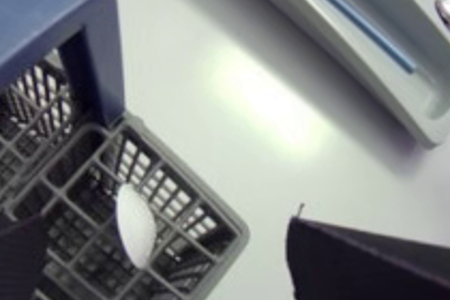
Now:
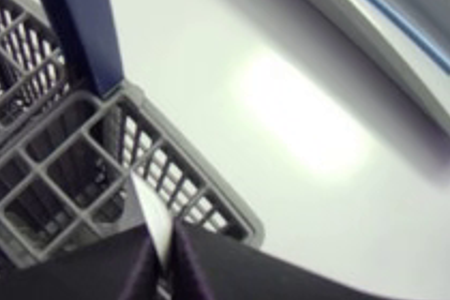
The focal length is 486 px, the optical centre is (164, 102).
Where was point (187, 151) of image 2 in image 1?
[182, 168]
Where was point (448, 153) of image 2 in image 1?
[409, 147]
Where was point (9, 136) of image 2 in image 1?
[31, 166]
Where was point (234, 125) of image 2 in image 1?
[213, 127]
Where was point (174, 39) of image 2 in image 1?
[155, 49]
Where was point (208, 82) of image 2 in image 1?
[188, 88]
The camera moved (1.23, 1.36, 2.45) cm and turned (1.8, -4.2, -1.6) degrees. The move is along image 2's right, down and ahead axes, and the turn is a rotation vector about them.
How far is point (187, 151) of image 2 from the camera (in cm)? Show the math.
Match in image 1: (182, 168)
Lens distortion: small
Corrected for the turn = (182, 168) rotated by (-1.8, 4.2, 1.6) degrees = (216, 185)
Disparity in y = 185 - 151 = 34 px
Pixels from centre = 185 - 102 = 83 px
Depth = (focal length · move down - pixels from centre · move ahead) / disparity = (486 · 1.36 - 83 · 2.45) / 34 = (660.96 - 203.35) / 34 = 457.61 / 34 = 13.5 cm
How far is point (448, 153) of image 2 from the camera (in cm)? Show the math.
Match in image 1: (409, 147)
Lens distortion: too large to triangulate
Depth by eye ≈ 28.5 cm
